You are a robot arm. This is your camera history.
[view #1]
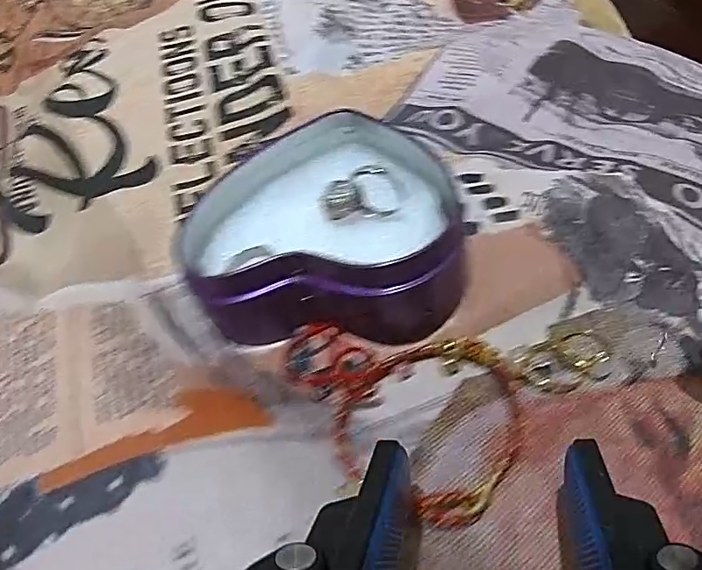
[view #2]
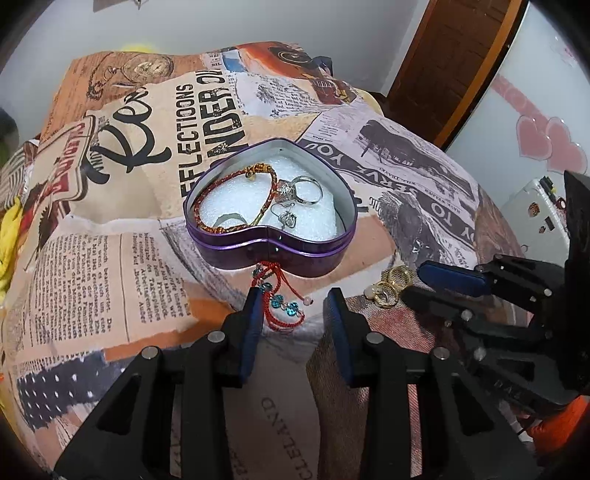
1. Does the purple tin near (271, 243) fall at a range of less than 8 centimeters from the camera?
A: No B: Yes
A
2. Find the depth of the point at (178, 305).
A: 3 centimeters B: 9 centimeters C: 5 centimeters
B
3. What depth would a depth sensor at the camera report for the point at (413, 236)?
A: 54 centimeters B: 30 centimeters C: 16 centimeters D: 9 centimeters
C
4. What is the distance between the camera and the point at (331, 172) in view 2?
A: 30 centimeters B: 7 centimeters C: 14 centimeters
C
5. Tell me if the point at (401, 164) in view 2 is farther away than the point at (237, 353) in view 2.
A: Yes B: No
A
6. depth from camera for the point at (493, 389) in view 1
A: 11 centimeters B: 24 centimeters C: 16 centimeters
C
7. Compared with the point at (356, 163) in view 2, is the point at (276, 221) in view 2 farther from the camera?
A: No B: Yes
A
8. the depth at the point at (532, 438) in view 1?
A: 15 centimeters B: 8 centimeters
A
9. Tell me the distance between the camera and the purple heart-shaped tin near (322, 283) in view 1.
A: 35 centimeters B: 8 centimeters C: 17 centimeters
C
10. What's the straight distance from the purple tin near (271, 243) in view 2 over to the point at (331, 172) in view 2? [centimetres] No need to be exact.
7 centimeters
